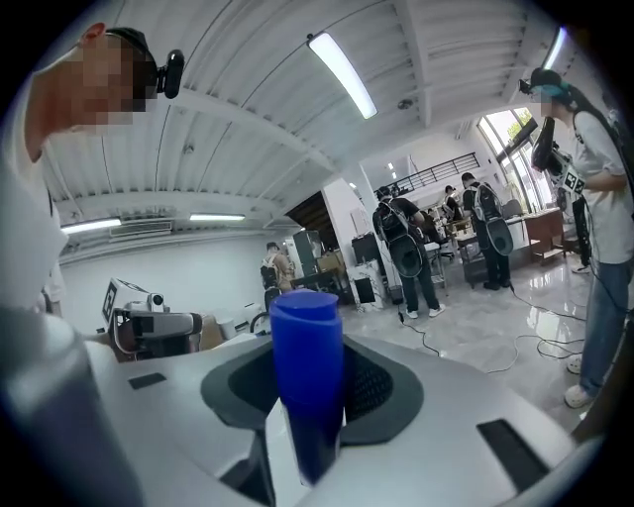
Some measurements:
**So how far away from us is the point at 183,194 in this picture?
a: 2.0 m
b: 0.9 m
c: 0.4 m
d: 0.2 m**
a

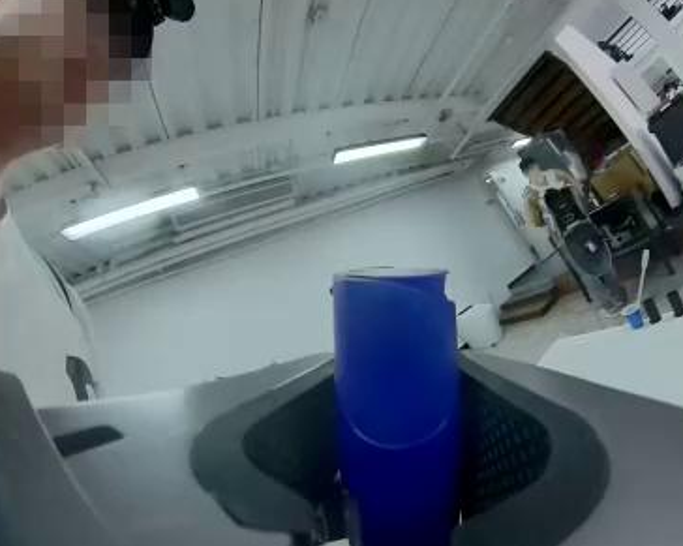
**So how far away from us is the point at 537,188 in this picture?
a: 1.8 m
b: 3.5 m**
a

